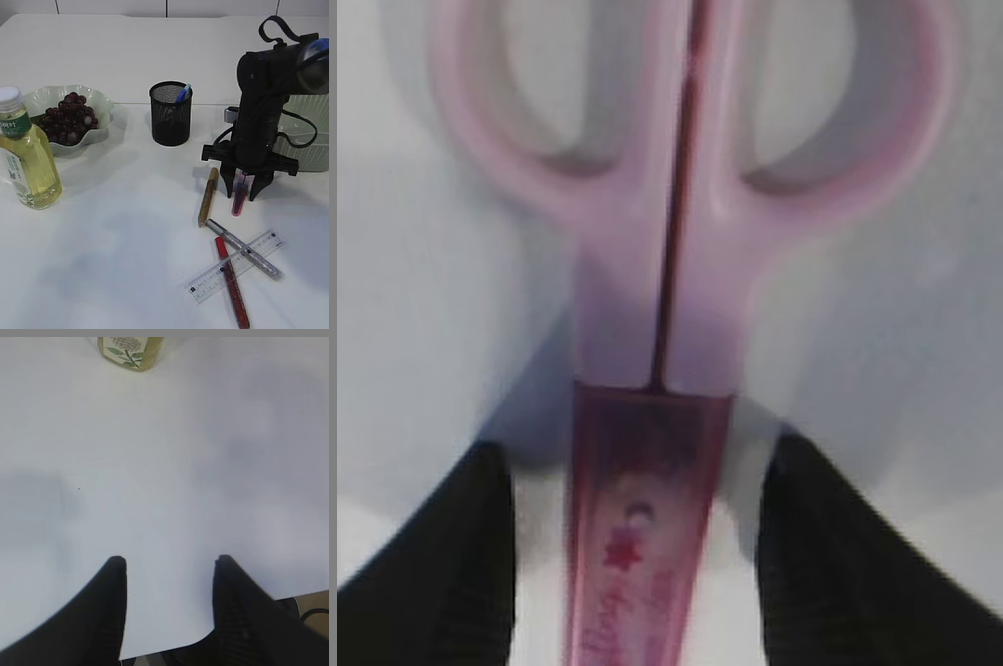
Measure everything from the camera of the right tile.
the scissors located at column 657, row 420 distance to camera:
0.109 m
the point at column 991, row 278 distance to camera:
0.108 m
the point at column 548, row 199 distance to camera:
0.101 m
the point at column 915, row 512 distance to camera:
0.122 m
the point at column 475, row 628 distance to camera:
0.096 m
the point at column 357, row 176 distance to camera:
0.101 m
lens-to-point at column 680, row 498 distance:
0.114 m
